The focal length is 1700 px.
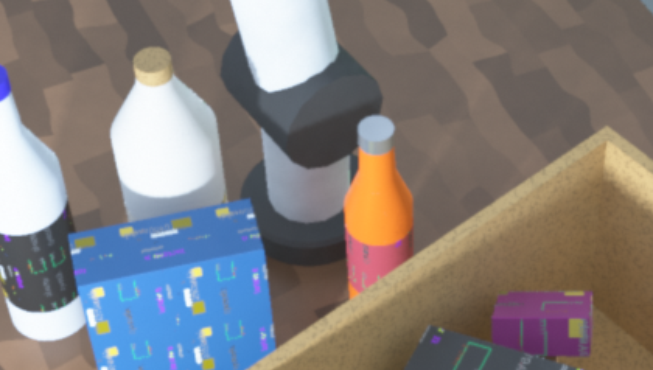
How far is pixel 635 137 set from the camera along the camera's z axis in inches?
67.41

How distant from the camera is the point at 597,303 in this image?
156.0cm

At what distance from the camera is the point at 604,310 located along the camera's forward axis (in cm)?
155.7

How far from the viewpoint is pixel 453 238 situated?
134.6 centimetres

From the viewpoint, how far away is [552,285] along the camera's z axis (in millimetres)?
1501

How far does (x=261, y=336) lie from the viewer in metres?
1.46

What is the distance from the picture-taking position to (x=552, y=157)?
66.89 inches

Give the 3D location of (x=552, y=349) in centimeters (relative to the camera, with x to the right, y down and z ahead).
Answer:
(18.0, 13.1, 134.9)

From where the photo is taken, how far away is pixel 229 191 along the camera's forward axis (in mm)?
1688

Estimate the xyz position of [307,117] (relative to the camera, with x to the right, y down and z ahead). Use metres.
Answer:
(-0.017, -0.058, 1.473)

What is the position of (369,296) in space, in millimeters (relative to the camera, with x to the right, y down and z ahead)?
(33, 86, 1311)

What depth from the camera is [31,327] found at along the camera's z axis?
156.4 centimetres
